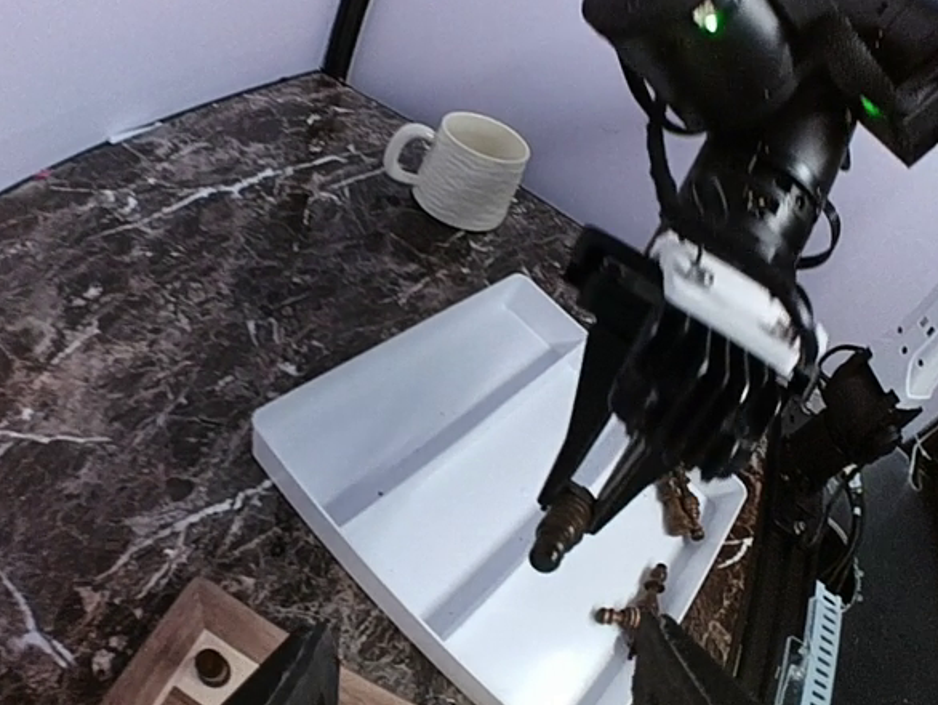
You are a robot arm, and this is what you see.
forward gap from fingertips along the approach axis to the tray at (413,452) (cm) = 23.6
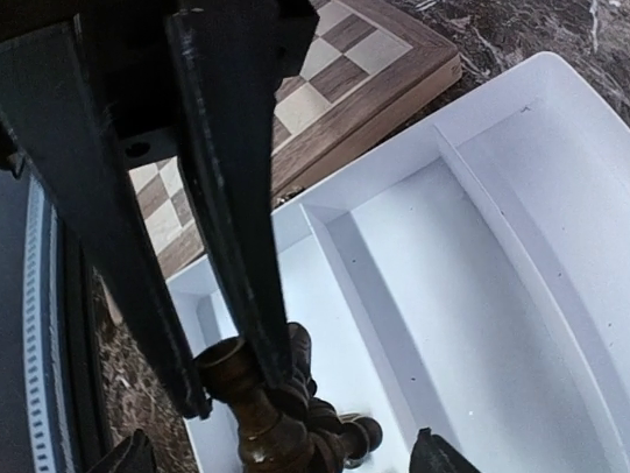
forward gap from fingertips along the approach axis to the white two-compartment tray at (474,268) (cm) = 10.1
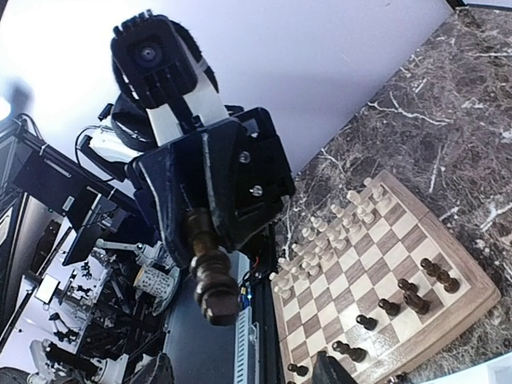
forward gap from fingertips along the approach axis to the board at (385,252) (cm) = 26.0
